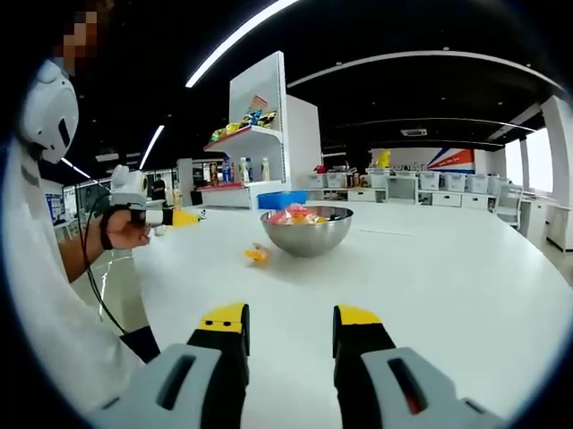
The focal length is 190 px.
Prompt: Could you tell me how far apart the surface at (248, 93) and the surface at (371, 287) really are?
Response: 180.1 cm.

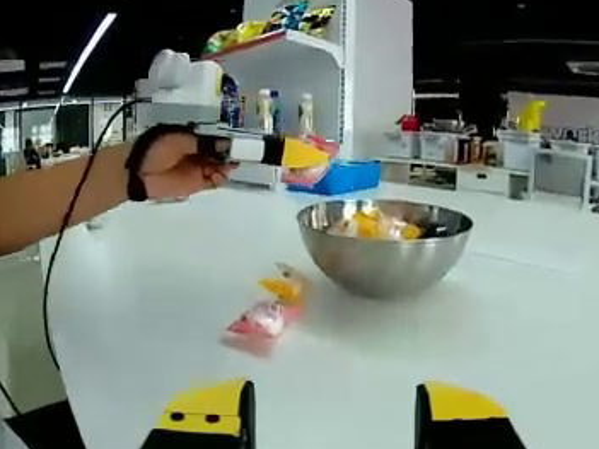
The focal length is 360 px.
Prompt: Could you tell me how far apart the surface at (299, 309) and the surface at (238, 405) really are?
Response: 28.9 cm.

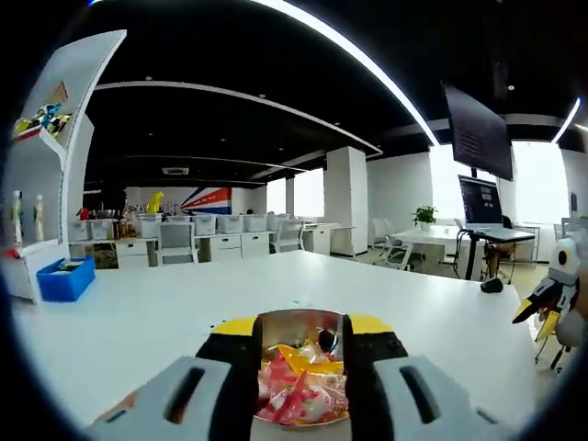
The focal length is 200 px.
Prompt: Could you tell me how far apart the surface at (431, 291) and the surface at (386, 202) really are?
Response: 468.1 cm.

